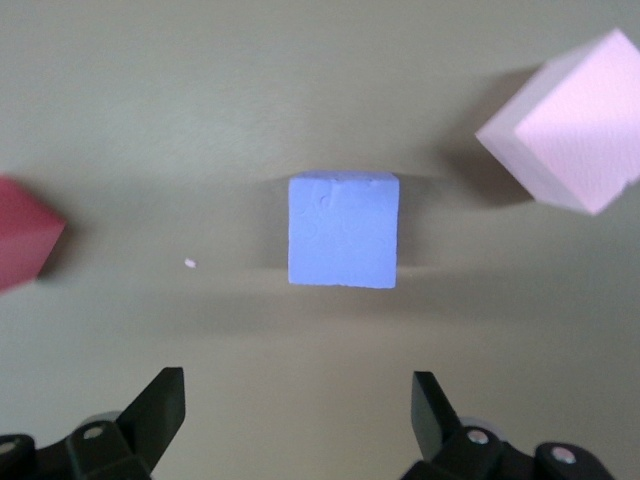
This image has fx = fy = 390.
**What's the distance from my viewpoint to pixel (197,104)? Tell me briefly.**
Pixel (197,104) is at a depth of 25.7cm.

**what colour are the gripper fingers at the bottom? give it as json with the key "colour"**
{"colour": "black"}

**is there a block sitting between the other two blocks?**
yes, one block sits in the middle with another on either side.

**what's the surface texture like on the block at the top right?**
finely ridged or grainy

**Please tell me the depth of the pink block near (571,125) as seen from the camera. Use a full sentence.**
The distance between the lens and the pink block near (571,125) is 17.8cm.

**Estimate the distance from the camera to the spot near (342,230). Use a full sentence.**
In camera coordinates, the spot near (342,230) has a depth of 20.5cm.

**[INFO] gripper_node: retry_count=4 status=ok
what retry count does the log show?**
4 retries

